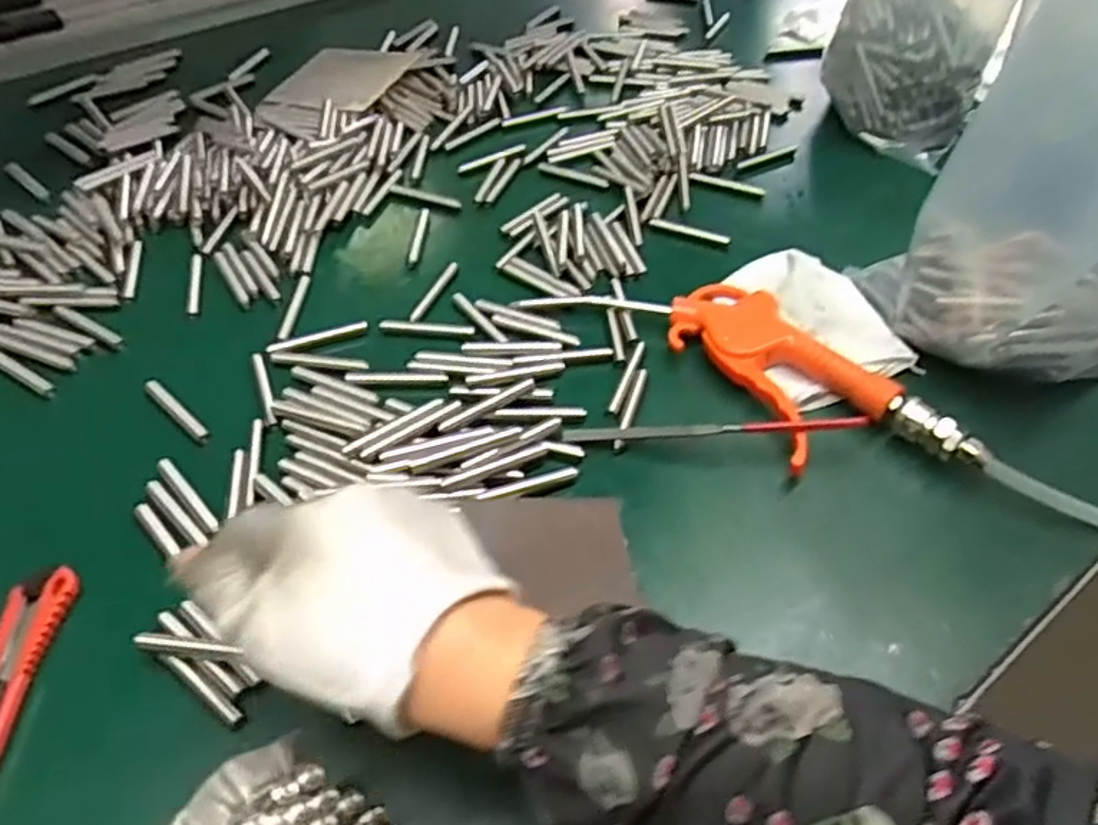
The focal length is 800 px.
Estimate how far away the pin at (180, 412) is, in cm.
44.8
